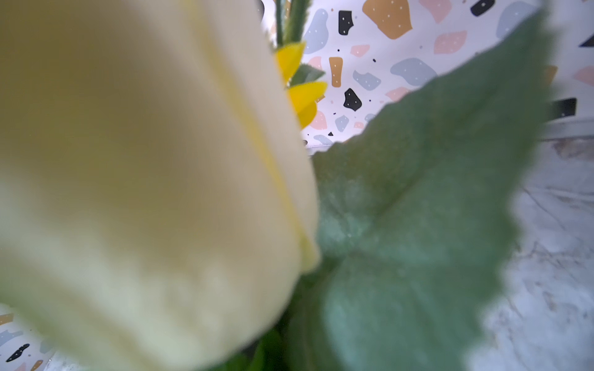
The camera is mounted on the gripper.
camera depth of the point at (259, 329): 77 millimetres.
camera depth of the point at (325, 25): 289 millimetres.
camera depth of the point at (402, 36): 267 millimetres.
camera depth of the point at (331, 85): 362 millimetres.
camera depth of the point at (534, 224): 226 millimetres.
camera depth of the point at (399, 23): 257 millimetres.
